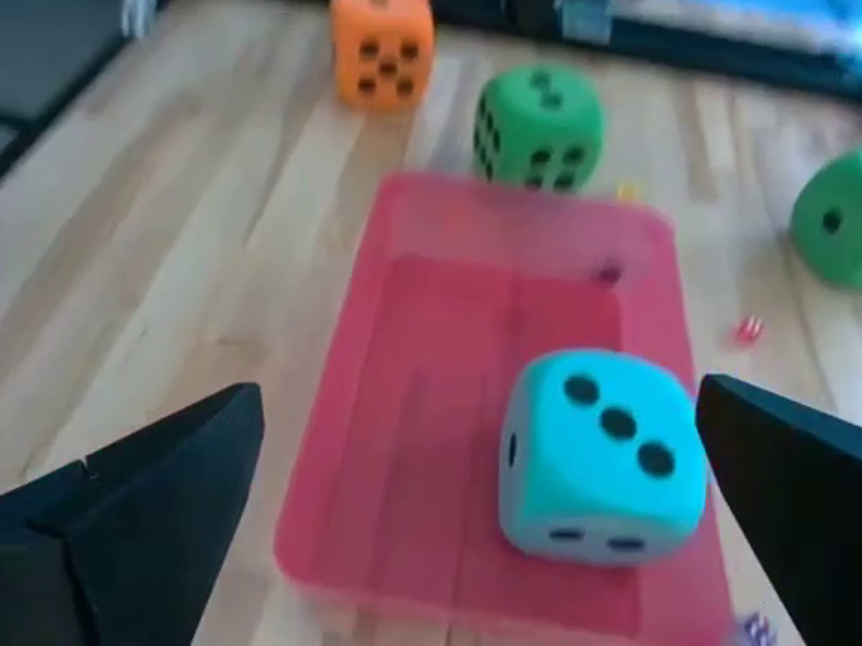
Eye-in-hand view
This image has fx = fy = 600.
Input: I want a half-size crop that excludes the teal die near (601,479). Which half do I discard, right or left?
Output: right
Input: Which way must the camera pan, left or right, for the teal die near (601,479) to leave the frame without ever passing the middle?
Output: left
